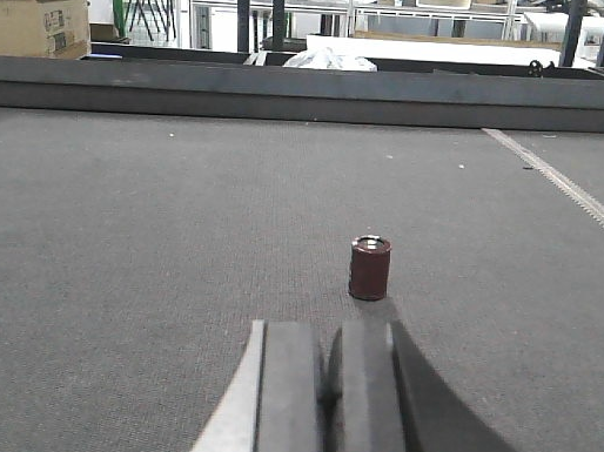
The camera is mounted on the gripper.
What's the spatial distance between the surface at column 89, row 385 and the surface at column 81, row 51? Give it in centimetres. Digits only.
87.3
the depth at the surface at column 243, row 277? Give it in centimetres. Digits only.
45.7
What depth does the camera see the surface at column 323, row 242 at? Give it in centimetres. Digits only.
52.0
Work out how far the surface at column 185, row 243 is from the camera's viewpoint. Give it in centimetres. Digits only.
50.7
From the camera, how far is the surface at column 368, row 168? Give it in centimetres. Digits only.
71.4
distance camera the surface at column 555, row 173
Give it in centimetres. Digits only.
71.7
